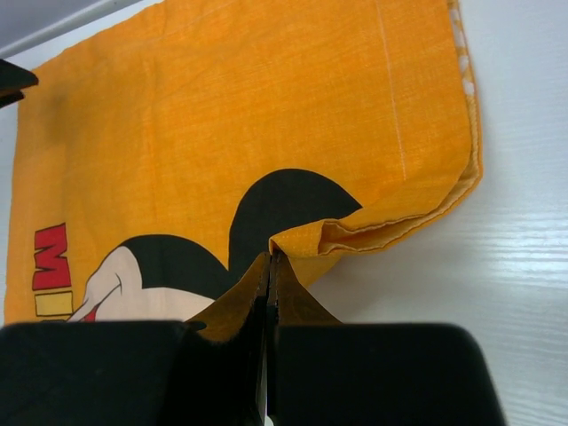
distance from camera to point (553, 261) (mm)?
201mm

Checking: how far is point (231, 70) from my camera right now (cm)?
33.2cm

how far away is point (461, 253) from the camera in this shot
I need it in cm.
22.4cm

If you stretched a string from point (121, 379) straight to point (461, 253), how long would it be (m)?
0.231m

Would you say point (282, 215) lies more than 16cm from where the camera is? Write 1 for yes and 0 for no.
1

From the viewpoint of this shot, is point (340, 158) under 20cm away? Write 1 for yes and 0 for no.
0

